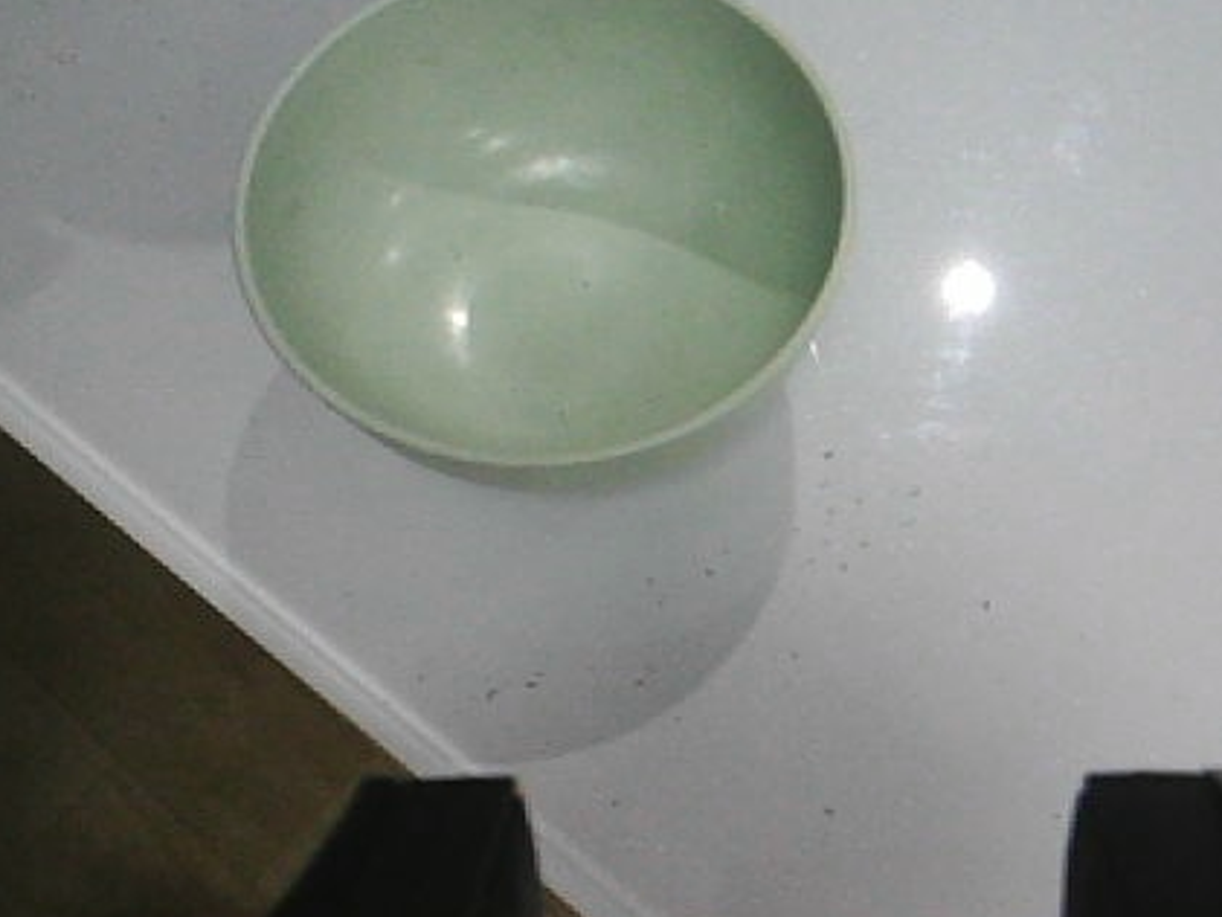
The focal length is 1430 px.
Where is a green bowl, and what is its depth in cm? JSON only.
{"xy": [541, 198], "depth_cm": 36.5}
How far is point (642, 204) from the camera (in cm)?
36.5
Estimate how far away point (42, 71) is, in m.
0.400
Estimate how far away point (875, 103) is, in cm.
40.4
